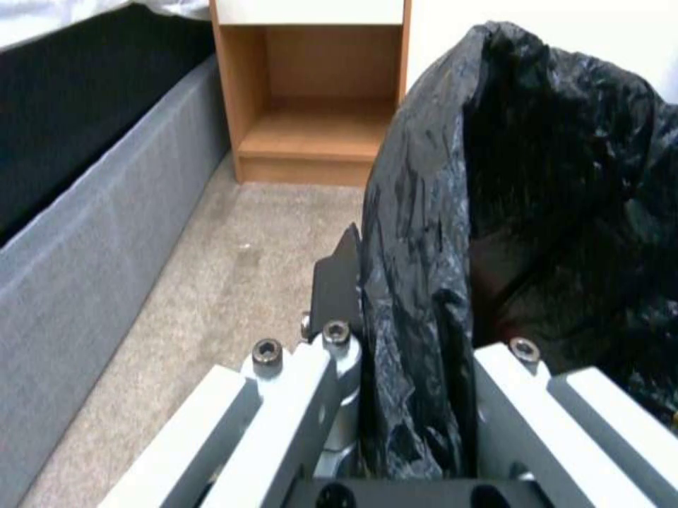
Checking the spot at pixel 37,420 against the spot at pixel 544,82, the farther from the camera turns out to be the spot at pixel 37,420.
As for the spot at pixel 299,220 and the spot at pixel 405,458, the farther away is the spot at pixel 299,220.
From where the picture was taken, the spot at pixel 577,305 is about 197 millimeters away.
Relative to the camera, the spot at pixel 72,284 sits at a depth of 442 millimeters.
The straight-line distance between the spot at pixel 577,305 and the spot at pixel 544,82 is 101 millimeters.
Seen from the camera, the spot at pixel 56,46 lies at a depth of 449 millimeters.
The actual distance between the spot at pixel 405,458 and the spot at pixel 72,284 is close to 505 millimeters.
